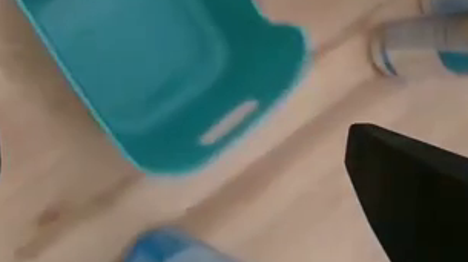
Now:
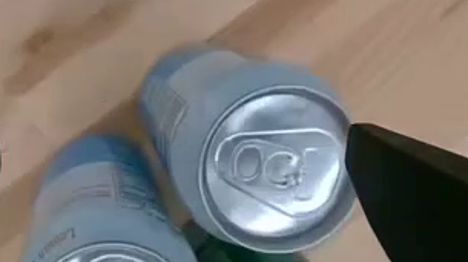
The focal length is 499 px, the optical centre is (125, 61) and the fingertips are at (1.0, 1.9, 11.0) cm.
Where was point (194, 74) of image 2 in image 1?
out of view
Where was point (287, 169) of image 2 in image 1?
out of view
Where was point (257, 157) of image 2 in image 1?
out of view
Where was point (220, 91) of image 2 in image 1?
out of view
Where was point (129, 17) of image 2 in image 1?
[117, 201]
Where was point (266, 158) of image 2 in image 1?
out of view
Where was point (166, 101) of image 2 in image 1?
out of view
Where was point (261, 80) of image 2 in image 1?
out of view
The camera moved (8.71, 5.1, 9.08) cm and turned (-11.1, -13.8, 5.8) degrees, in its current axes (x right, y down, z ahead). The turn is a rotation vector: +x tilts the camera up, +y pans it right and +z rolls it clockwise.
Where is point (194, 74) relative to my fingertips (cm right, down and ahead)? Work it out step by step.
In image 1: out of view, so can't triangulate
Depth by eye: about 19.9 cm
Right of the camera = (x - centre x) * depth / focal length = (194 - 125) * 19.9 / 499 = 2.8 cm
Down from the camera = (y - centre y) * depth / focal length = (74 - 61) * 19.9 / 499 = 0.5 cm
From the fingertips = (right, down, depth) - fingertips = (2.8, 0.5, 19.9) - (1.0, 1.9, 11.0) = (1.8, -1.4, 8.9) cm
If I closed now, would that point be between the fingertips? no
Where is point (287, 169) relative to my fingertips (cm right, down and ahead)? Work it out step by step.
In image 1: out of view, so can't triangulate
Depth by eye: about 16.3 cm
Right of the camera = (x - centre x) * depth / focal length = (287 - 125) * 16.3 / 499 = 5.3 cm
Down from the camera = (y - centre y) * depth / focal length = (169 - 61) * 16.3 / 499 = 3.5 cm
From the fingertips = (right, down, depth) - fingertips = (5.3, 3.5, 16.3) - (1.0, 1.9, 11.0) = (4.3, 1.6, 5.3) cm
If I closed now, would that point be between the fingertips? no
